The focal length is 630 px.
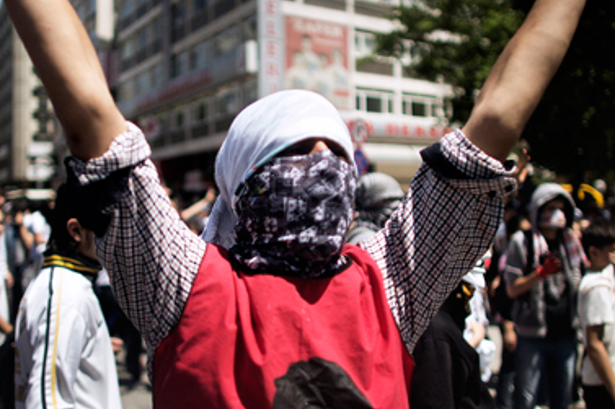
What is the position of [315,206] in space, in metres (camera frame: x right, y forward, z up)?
(0.01, 1.25, 0.00)

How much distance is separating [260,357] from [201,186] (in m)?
30.5

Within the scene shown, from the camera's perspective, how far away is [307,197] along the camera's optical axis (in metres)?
1.25

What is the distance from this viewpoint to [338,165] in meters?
1.29

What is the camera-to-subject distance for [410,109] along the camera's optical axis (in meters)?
30.8

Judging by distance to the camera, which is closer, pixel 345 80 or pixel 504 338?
pixel 504 338

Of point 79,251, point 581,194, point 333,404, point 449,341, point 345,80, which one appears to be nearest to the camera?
point 333,404

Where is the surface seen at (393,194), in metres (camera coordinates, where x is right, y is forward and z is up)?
(0.42, 3.11, 0.05)

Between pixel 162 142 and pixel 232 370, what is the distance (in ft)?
114

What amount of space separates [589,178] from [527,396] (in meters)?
17.0

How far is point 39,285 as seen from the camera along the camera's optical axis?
8.64 feet

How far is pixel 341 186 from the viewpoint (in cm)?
128

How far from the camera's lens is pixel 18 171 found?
64.3m

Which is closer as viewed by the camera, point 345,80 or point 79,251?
point 79,251

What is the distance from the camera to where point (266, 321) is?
3.84 feet

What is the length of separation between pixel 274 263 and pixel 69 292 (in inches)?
65.2

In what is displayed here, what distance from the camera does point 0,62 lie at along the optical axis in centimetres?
7653

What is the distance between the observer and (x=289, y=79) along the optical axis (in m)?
26.2

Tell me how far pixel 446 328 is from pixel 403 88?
2921 centimetres

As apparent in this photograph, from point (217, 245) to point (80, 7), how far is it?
51872 millimetres

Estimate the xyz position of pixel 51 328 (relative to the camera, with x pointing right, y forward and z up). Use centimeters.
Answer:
(-103, 248, -50)

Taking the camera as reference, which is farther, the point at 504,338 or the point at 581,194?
the point at 581,194

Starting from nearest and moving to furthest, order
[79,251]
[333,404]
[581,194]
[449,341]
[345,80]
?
1. [333,404]
2. [449,341]
3. [79,251]
4. [581,194]
5. [345,80]
